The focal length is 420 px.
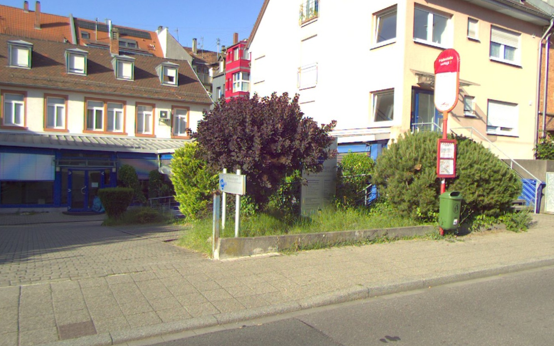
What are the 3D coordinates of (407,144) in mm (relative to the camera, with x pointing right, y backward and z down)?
(2798, -9037, -603)

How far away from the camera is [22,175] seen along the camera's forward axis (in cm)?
2020

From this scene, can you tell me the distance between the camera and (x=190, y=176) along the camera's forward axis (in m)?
14.1

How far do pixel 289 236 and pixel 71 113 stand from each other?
73.0 feet

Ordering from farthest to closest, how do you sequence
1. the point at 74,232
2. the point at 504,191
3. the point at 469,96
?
the point at 469,96 > the point at 74,232 > the point at 504,191

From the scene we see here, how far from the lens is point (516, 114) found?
17.7 metres

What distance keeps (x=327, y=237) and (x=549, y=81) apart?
17.0 m

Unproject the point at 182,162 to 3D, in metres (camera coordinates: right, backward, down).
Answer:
(-3.14, -13.73, -0.33)

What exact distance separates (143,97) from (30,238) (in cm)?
1878

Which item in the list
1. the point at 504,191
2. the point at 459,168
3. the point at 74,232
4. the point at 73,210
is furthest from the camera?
the point at 73,210

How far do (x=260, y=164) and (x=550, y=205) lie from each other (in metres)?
10.5

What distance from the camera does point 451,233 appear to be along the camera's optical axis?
8.56 metres

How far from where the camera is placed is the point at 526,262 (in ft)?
23.3

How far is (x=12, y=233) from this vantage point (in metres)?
11.2

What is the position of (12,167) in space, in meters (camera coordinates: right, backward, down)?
(-13.04, -20.03, -0.26)

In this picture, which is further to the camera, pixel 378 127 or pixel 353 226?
pixel 378 127

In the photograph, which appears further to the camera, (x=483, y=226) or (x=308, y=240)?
(x=483, y=226)

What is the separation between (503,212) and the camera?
9876 mm

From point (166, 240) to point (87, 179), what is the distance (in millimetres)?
19226

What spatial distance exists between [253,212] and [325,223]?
1.81 meters

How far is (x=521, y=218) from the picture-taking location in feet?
32.6

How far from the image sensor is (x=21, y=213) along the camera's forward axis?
1912 cm
